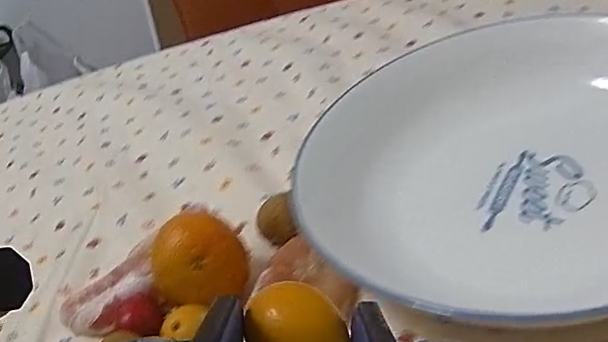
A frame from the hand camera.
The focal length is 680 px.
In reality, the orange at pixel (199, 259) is 4.1 centimeters wide.
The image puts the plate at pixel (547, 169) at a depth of 29.4 centimeters.
